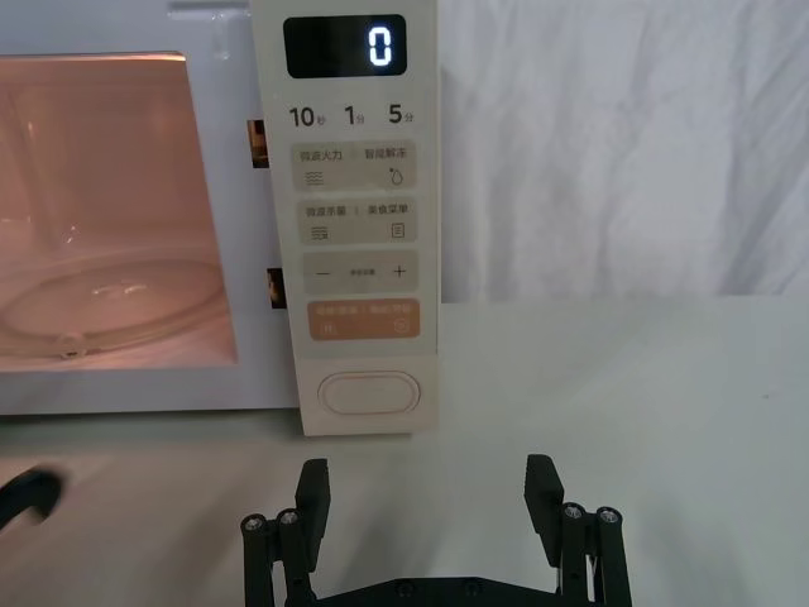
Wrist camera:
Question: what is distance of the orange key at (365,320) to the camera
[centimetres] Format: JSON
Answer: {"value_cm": 26.1}

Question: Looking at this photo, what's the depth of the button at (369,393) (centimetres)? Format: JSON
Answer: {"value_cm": 27.9}

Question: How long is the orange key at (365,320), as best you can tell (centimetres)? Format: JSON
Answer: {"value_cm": 5.8}

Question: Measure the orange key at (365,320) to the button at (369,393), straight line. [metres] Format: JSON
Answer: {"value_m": 0.045}

